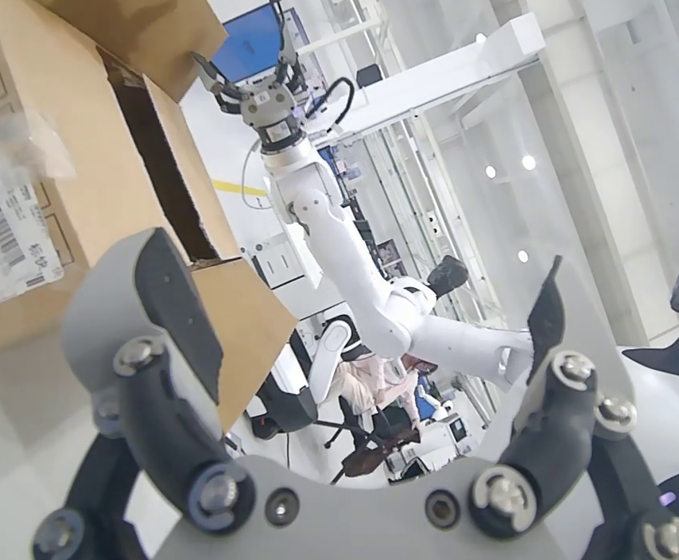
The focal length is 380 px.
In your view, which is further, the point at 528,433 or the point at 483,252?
the point at 483,252

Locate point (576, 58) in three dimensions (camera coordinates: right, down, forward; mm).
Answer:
(2473, -2312, 3562)

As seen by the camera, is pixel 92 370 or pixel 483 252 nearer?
pixel 92 370

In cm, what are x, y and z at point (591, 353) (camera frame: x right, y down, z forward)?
(5.8, 1.7, 8.6)

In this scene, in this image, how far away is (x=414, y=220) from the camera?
643.1cm

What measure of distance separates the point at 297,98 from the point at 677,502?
0.593m

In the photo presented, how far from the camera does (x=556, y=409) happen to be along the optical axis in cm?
7.4

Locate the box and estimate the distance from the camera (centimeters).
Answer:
(0, 137), 21.5 centimeters

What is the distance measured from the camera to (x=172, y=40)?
403 millimetres

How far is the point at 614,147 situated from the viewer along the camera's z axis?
12.559ft

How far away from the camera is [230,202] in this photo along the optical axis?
11.247ft

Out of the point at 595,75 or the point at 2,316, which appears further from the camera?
the point at 595,75

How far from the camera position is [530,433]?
0.235 feet

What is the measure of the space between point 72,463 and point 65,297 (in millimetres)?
215

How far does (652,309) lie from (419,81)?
3987 millimetres

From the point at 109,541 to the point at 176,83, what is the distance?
0.524 meters

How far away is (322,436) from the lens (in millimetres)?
3304

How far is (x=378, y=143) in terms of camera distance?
652.7 cm
